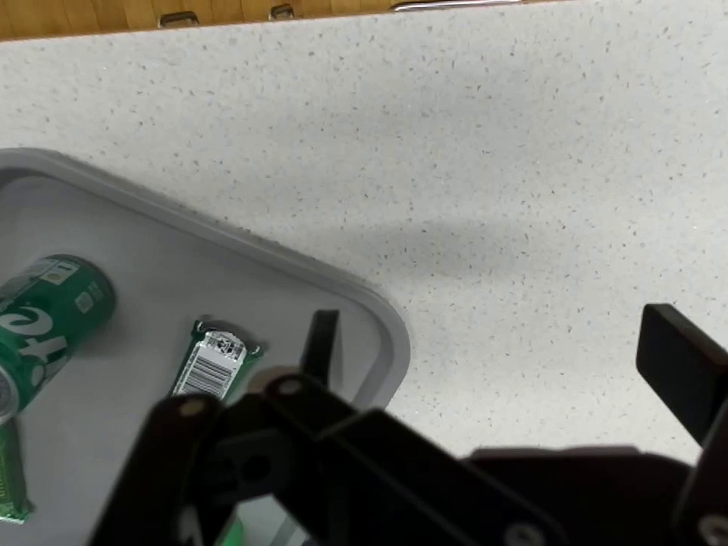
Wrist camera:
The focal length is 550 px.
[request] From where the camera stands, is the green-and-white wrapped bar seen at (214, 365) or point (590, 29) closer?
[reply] Point (590, 29).
